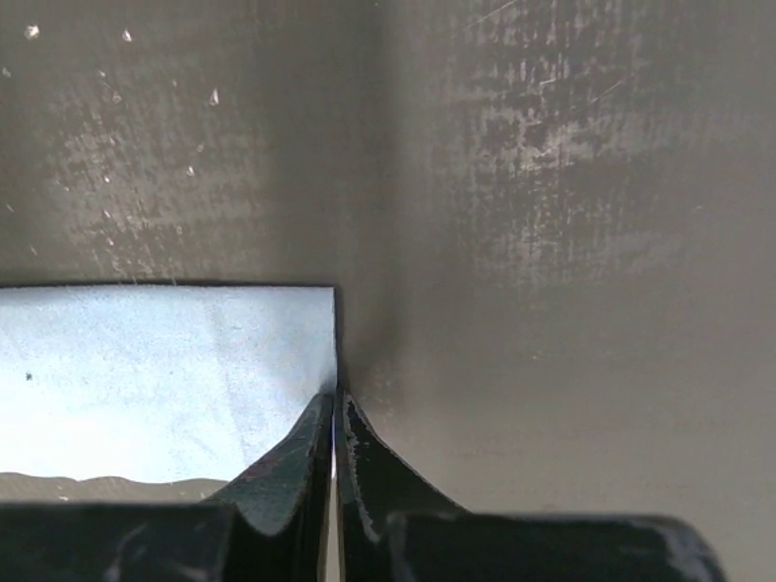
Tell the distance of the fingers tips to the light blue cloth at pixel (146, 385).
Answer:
Roughly 5.3 cm
